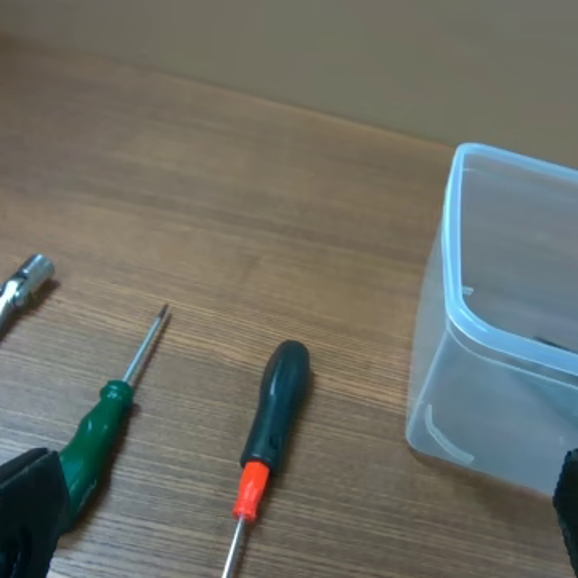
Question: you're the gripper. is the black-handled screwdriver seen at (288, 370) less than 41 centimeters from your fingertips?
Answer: Yes

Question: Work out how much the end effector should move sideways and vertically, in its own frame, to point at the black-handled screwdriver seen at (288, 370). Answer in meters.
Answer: Move the gripper 0.014 meters to the left and 0.083 meters down.

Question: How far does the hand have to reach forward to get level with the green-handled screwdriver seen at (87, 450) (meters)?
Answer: About 0.097 meters along the axis.

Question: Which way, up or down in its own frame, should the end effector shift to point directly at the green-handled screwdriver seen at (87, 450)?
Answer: In the gripper's frame, pointing straight at the green-handled screwdriver seen at (87, 450) requires the gripper to move down.

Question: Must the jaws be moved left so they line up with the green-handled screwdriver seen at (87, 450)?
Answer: Yes

